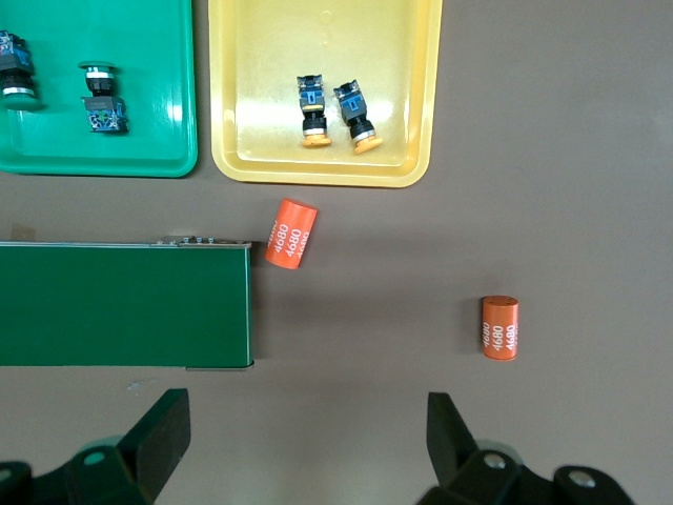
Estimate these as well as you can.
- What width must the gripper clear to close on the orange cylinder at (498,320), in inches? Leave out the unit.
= 1.8
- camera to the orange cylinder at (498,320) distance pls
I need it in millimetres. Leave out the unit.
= 542
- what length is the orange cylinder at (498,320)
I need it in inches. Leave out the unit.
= 3.4
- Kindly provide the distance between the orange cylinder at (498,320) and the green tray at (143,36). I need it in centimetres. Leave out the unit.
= 57.1
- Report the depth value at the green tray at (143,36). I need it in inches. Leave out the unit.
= 19.0
